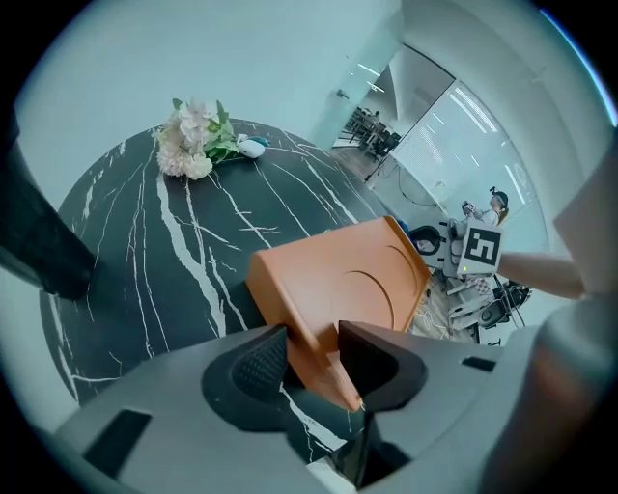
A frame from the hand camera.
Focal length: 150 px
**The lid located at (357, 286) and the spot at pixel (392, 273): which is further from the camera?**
The spot at pixel (392, 273)

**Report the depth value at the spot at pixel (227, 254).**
Approx. 6.5 inches

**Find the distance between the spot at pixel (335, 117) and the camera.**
Approx. 61.7 inches

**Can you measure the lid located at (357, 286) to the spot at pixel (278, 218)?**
Approx. 6.4 inches

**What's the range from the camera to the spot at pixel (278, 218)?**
Approx. 9.0 inches

